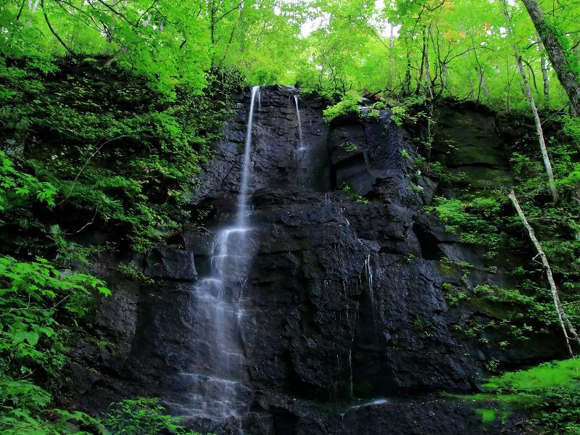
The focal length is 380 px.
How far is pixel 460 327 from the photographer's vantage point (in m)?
7.73

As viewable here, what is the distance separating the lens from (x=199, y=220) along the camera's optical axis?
9.96 metres

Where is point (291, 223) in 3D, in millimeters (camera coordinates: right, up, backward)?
(41, -146, -8970)

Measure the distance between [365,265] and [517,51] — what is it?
8460 millimetres

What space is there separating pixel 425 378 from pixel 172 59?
8453 mm

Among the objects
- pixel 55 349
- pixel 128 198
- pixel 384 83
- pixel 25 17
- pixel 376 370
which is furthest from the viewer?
pixel 384 83

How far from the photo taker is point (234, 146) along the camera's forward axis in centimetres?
1225

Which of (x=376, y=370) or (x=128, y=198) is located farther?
(x=128, y=198)

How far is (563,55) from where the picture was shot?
19.4 ft

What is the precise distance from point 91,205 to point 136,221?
935mm

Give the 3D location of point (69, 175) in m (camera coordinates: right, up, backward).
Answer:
(-4.91, 0.93, -8.32)

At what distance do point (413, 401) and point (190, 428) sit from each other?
3.86 m

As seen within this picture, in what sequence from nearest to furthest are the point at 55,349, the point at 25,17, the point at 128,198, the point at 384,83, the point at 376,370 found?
the point at 55,349
the point at 376,370
the point at 128,198
the point at 25,17
the point at 384,83

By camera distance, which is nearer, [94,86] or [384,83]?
[94,86]

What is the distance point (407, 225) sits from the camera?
9.39m

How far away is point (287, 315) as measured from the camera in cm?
765

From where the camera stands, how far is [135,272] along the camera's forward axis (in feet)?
25.2

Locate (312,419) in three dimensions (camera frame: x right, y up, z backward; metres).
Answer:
(0.38, -3.40, -6.37)

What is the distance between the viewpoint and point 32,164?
7340 millimetres

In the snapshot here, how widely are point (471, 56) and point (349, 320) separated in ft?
40.0

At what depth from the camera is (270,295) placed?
7971mm

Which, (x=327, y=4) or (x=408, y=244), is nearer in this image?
(x=408, y=244)

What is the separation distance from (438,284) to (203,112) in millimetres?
8861
